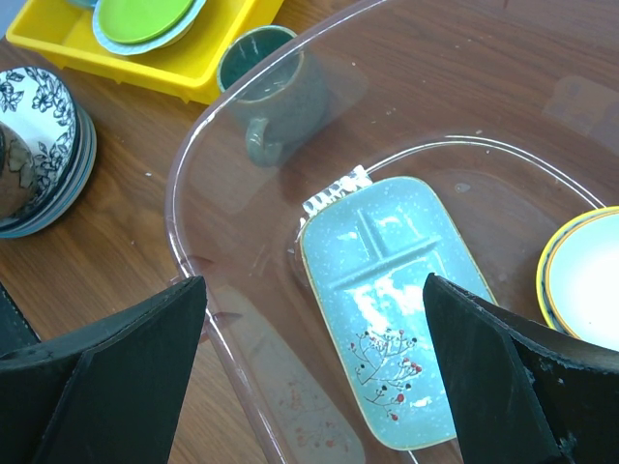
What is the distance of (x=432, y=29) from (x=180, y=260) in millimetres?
244

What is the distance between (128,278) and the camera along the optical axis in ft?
1.422

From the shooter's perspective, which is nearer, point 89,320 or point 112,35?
point 89,320

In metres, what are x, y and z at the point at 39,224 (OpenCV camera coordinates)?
(-0.340, -0.016, 0.459)

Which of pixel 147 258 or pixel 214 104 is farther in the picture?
pixel 147 258

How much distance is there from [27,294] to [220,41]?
405mm

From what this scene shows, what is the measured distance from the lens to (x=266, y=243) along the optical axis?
382 millimetres

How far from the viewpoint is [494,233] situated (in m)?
0.346

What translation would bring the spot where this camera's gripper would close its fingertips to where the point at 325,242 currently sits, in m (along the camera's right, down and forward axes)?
(0.009, -0.014, 0.211)

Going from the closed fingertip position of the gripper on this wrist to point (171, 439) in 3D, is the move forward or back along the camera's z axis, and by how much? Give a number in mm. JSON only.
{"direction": "back", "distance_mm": 34}

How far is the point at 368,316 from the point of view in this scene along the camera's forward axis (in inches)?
13.28

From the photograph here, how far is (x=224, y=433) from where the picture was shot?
1.165 feet

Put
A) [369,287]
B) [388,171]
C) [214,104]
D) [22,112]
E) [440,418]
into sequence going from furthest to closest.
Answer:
[22,112] > [388,171] > [369,287] > [440,418] > [214,104]

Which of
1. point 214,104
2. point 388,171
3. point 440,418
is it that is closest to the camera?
point 214,104

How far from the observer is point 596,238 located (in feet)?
0.895

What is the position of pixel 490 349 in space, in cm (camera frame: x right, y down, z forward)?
(4.2, 2.7, 9.2)

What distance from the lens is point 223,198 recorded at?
0.294 m

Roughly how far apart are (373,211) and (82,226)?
365mm

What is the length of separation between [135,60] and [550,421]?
0.601 m

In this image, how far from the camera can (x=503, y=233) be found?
34.4 cm

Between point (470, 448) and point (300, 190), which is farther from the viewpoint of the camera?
point (300, 190)

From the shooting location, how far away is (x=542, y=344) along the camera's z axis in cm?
7.8

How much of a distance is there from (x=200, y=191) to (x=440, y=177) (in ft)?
0.758

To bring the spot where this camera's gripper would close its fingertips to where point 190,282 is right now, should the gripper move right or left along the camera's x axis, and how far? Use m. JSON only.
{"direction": "left", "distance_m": 0.043}

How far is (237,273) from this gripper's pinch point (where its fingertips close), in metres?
0.151

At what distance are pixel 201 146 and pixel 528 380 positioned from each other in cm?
24.3

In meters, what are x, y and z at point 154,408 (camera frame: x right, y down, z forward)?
(-0.044, 0.046, 0.102)
